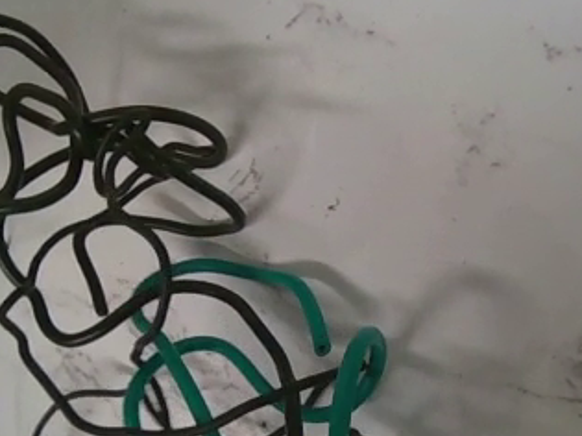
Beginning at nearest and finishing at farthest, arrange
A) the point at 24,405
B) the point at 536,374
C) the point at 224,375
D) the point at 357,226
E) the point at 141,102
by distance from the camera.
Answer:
1. the point at 536,374
2. the point at 357,226
3. the point at 224,375
4. the point at 141,102
5. the point at 24,405

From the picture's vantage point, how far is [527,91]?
0.12 meters

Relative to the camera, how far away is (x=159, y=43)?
189 millimetres

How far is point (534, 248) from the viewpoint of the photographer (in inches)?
4.43

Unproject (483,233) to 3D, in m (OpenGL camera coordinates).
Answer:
(0.032, -0.003, -0.119)

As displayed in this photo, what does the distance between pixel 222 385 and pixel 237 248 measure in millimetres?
30

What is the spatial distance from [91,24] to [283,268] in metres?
0.10

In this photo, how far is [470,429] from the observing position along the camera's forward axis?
116 mm

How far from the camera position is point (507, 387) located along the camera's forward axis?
11.3 cm

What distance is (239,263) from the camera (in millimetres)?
158

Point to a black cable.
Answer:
(76,218)

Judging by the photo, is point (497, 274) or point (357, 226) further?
point (357, 226)

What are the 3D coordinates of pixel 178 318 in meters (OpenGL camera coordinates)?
(-0.026, -0.024, -0.173)

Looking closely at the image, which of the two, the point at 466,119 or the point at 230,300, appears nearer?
the point at 466,119

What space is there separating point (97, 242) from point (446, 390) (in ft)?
0.38

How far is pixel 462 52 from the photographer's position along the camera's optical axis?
127mm

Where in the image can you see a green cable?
[211,427]

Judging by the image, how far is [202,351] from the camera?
6.54 inches

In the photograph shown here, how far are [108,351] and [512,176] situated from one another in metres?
0.12
